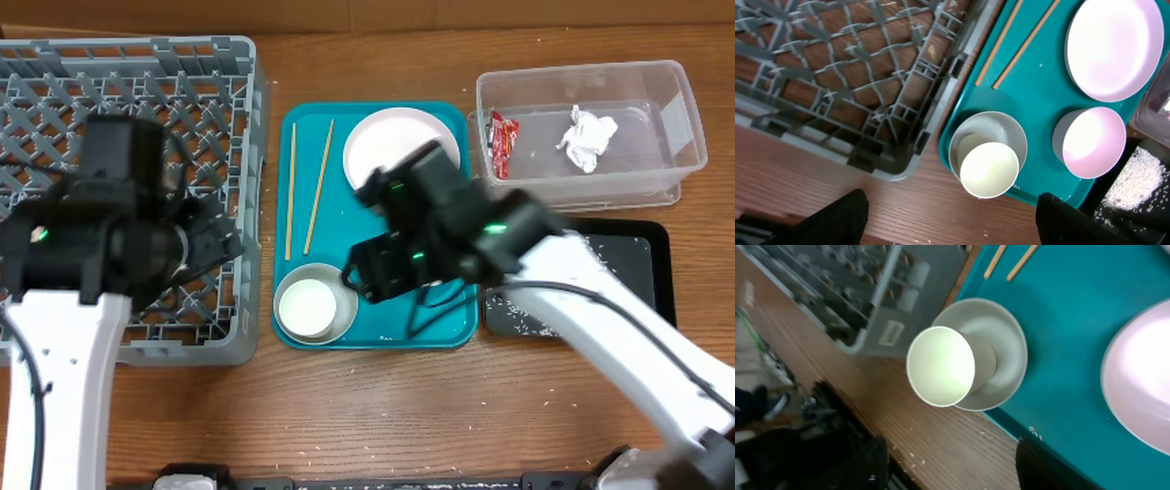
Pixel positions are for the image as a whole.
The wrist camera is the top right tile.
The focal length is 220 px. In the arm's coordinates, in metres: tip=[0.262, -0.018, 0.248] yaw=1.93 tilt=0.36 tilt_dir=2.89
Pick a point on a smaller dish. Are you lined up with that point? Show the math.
Smaller dish: pixel (1092, 141)
Where the gripper would land: (922, 130)
Error right in the picture: about 0.309 m
Error up in the picture: about -0.045 m
Picture right, in the arm's axes = (cos(yaw), sin(yaw)) = (cos(1.93), sin(1.93)) = (-0.352, 0.936)
Picture up, in the arm's axes = (-sin(yaw), cos(yaw)) = (-0.936, -0.352)
Move = error right * picture right + error up * picture up = 0.309 * (-0.352, 0.936) + (-0.045) * (-0.936, -0.352) = (-0.067, 0.305) m
Goal = tip + move = (0.262, -0.018) + (-0.067, 0.305) = (0.195, 0.287) m
Distance to move = sqrt((-0.067)^2 + 0.305^2) = 0.312 m
Lined up (within 0.02 m)? 0.312 >= 0.02, so no
